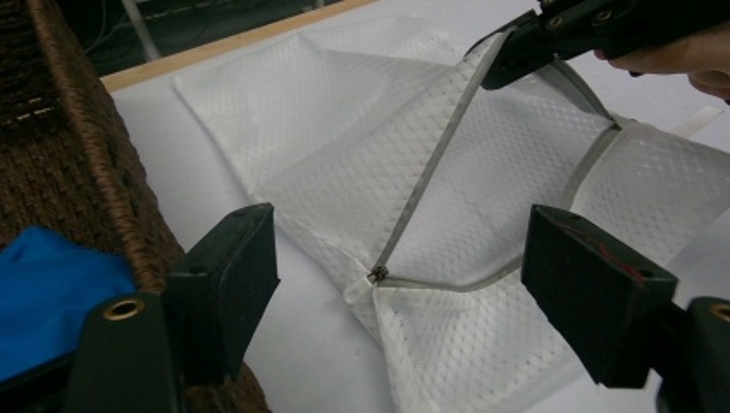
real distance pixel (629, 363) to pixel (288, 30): 47.3 cm.
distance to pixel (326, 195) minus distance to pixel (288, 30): -21.5 cm.
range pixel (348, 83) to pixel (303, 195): 16.0 cm.
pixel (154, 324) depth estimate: 6.1 cm.
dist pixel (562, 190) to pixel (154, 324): 28.5 cm.
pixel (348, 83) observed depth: 35.9 cm.
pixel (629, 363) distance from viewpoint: 7.0 cm.
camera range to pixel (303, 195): 24.7 cm.
